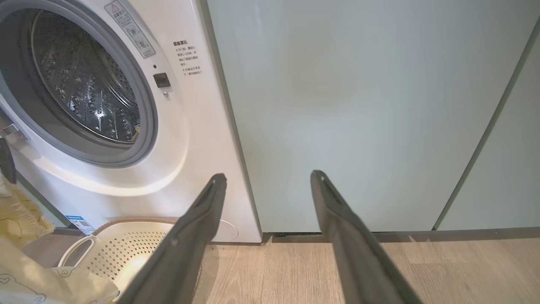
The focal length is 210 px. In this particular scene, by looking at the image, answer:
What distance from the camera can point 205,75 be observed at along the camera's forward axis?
1.012 ft

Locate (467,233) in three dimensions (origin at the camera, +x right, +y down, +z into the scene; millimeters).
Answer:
(551, 225, 553)

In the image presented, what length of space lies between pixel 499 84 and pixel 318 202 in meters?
0.39

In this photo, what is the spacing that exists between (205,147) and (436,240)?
65.8 cm

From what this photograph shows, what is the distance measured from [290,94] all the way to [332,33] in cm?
9.7

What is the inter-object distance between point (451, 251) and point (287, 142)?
21.78 inches

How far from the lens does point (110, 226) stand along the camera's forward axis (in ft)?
1.80

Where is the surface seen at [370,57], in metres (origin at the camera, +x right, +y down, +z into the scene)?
(0.137, -0.130, 0.277)

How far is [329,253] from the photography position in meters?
0.56

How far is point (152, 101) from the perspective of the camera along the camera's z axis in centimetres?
36.6

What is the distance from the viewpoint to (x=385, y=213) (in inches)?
18.39

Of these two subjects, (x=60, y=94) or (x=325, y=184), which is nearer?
(x=325, y=184)

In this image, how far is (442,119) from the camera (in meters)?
0.32

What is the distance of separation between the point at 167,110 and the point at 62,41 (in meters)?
0.26

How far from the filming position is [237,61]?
293mm

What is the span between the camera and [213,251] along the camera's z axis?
0.61 m

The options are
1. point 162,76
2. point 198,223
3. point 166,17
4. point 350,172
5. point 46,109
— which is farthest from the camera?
point 46,109

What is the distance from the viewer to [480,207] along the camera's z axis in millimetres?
434

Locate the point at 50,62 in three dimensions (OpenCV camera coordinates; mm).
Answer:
(-459, -189, 402)

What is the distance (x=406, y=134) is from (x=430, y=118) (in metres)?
0.04

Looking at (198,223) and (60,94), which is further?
(60,94)

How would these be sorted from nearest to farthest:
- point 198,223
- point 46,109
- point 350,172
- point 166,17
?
point 198,223 → point 166,17 → point 350,172 → point 46,109

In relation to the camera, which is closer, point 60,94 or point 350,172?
point 350,172
